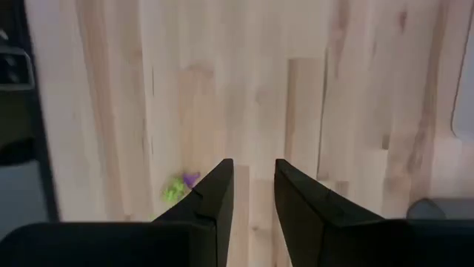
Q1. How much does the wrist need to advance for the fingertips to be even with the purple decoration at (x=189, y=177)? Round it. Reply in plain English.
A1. Looking down the gripper's axis, the fingertips are behind the purple decoration at (x=189, y=177) by 19 centimetres.

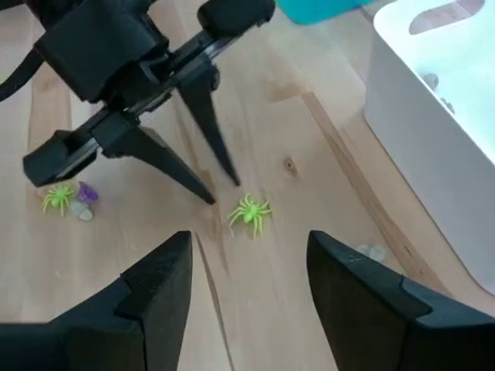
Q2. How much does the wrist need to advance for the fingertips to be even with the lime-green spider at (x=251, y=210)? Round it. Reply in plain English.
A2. Looking down the gripper's axis, the fingertips are behind the lime-green spider at (x=251, y=210) by 14 centimetres.

